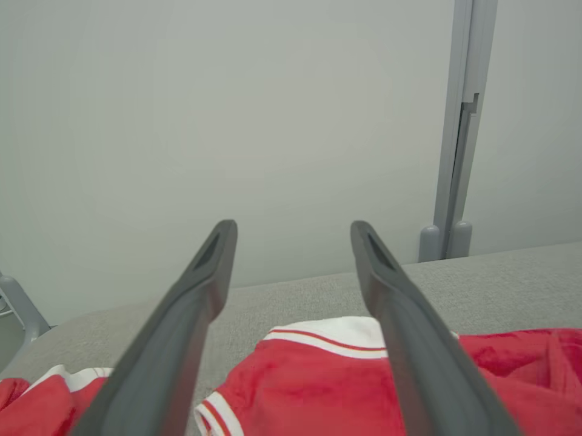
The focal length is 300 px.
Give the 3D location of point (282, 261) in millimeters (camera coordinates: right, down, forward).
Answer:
(-19, 95, 653)

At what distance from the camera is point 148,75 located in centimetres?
47.2

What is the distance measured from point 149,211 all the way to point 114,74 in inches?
9.81

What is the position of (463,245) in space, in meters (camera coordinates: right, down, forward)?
(0.375, 0.061, 0.635)

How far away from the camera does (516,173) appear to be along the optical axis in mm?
560

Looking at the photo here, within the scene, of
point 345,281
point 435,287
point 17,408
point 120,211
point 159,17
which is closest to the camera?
point 17,408

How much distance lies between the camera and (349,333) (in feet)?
0.75

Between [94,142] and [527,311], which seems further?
[94,142]

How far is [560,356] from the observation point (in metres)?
0.18

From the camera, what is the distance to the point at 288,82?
0.48 meters

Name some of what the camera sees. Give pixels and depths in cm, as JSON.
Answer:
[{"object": "garment", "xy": [340, 387], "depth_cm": 17.9}]

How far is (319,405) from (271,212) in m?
0.44

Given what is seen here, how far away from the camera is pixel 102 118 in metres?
0.50

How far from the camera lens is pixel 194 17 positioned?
43.4cm

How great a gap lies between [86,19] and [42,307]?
0.66 meters

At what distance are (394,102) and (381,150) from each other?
8.6 centimetres

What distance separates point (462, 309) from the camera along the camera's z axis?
27.7 cm

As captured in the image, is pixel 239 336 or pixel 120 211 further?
pixel 120 211
